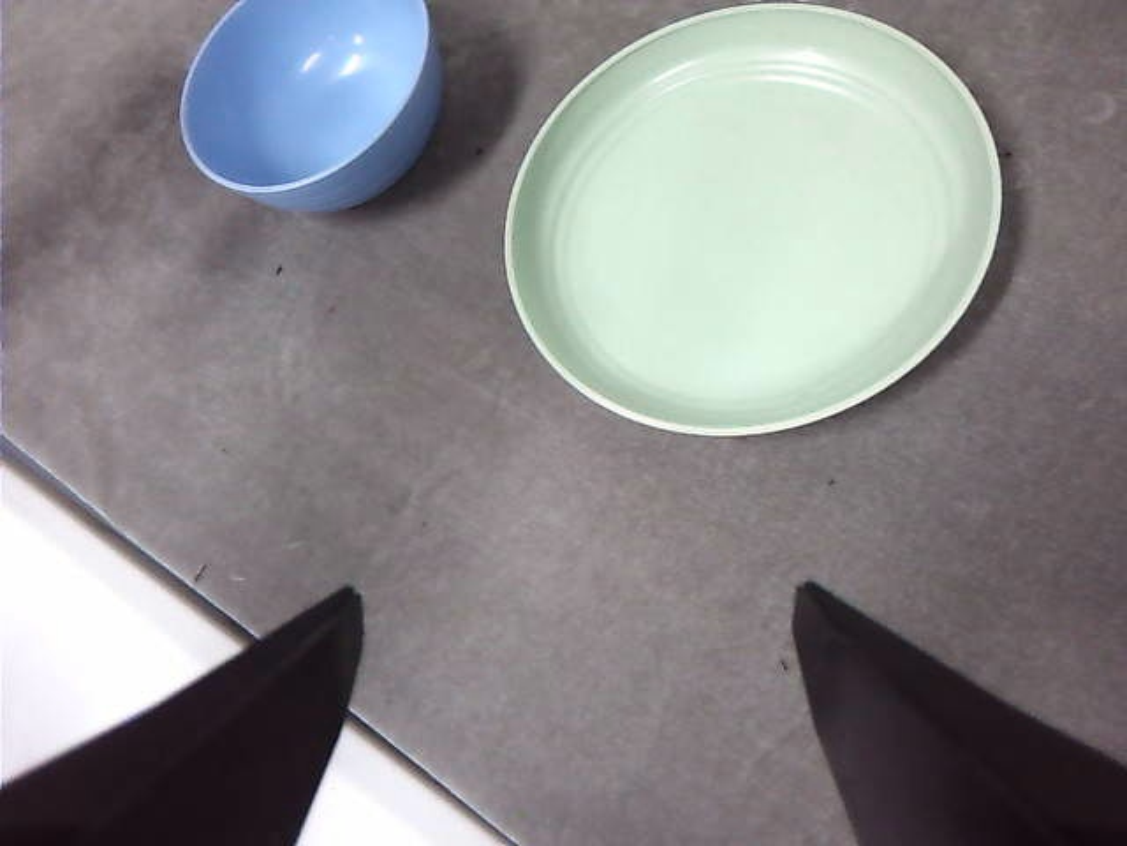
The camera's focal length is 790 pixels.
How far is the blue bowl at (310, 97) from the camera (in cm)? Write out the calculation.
Actual span ≈ 13.2 cm
Opposite edges: (182, 105), (437, 105)
Apparent span = 437 - 182 = 255 px
Depth = focal length * actual span / apparent span = 790 * 13.2 / 255 = 40.9 cm
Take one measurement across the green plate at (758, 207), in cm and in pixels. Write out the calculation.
Actual span ≈ 20.1 cm
Opposite edges: (515, 298), (991, 139)
Apparent span = sqrt((991 - 515)^2 + (298 - 139)^2) = 502 px
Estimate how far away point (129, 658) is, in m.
0.369
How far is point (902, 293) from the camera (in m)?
0.322
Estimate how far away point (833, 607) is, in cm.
11.1
